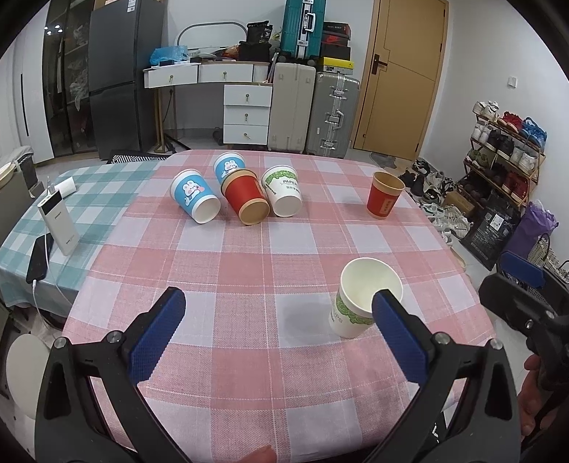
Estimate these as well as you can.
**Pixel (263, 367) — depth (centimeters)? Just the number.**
21.5

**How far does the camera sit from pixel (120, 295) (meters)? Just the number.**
0.243

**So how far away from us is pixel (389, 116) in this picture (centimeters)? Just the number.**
207.2

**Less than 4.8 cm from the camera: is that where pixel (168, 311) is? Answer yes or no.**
no

